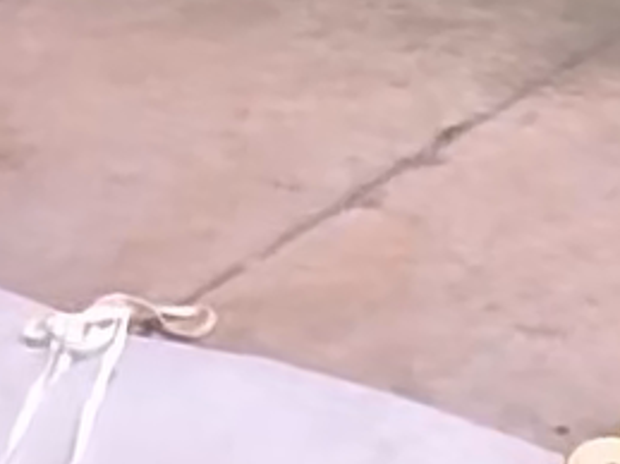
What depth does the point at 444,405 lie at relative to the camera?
44.10 inches

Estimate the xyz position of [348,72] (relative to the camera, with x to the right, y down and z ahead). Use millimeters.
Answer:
(43, -176, 1607)

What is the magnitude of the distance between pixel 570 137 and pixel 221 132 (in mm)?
358

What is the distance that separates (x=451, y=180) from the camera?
1377mm

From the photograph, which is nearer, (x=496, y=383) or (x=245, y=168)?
(x=496, y=383)

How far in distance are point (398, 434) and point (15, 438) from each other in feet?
0.97

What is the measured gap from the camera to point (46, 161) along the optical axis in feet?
4.87

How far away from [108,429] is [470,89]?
588mm

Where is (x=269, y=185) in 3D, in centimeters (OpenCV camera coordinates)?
(-3.8, -4.5, 142.5)

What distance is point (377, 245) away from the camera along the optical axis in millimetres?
1293

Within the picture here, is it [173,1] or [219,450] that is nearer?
[219,450]

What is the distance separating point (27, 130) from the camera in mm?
1531

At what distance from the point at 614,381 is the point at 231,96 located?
0.60 m

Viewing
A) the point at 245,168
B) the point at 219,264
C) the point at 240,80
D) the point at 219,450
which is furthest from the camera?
the point at 240,80

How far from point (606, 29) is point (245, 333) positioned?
635mm

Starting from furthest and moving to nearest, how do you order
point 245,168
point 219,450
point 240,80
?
point 240,80 > point 245,168 > point 219,450

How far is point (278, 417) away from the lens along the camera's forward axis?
3.643 ft

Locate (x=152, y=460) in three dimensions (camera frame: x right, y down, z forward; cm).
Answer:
(-11.6, 17.0, 109.5)

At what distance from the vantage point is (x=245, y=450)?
1080mm

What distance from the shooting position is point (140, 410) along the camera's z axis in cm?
115.1

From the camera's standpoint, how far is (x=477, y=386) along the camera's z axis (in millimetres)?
1144

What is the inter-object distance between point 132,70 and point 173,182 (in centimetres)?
23.5

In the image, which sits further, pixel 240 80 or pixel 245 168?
pixel 240 80
